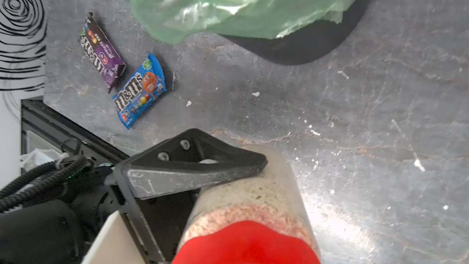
The purple candy packet at (101, 52) is approximately 4.7 centimetres in width.
A ruler laid along the purple candy packet at (101, 52) would read about 11.0 centimetres.
The blue candy packet at (143, 87) has a width of 5.8 centimetres.
The real-world distance between the blue candy packet at (143, 87) and the purple candy packet at (101, 52) is approximately 10.2 centimetres.
